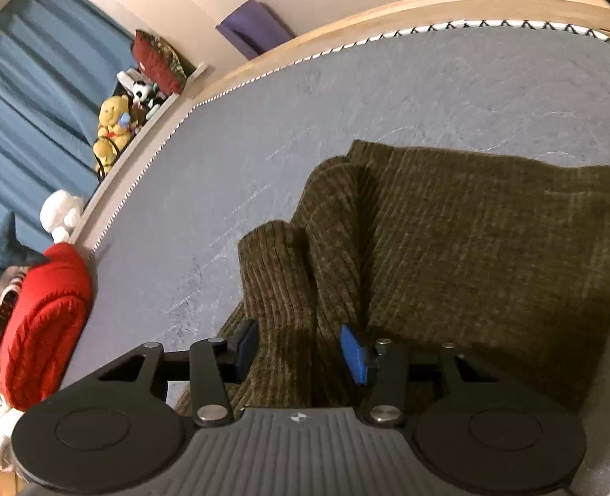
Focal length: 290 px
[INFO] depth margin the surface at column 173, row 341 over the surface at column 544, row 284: 19.6 centimetres
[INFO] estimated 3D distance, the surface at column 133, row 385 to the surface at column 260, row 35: 120.7 centimetres
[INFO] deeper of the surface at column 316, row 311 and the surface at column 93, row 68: The surface at column 93, row 68
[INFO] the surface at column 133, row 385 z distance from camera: 6.0 centimetres
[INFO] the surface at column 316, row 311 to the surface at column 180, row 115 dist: 134.6 centimetres
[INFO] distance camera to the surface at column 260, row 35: 90.4 centimetres
